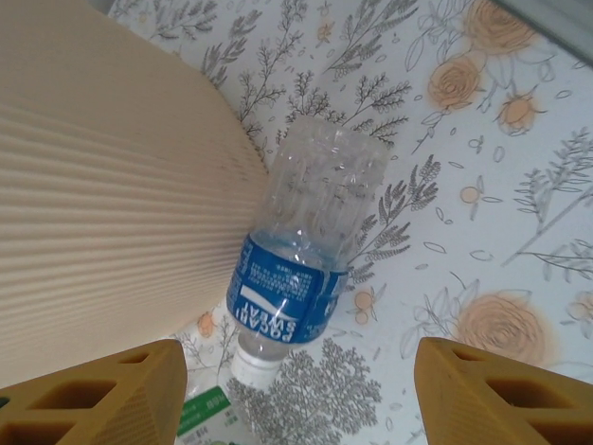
The blue label located at (297, 270) has a depth from the camera of 0.19 m.
The estimated depth of the flowered table located at (525, 185) from the camera is 0.19 m.
The estimated depth of pixel (340, 410) from the camera is 0.24 m.
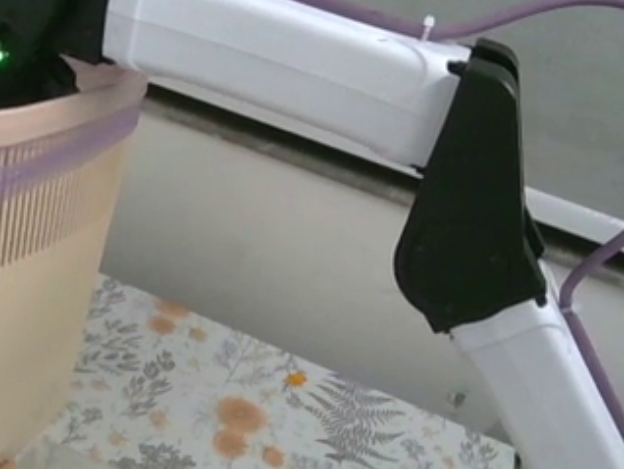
Pixel (0, 434) has a depth from the camera of 0.54 m.
The estimated depth of pixel (214, 336) from the camera is 0.79 m.
The estimated depth of pixel (265, 415) from the camera is 0.70 m.
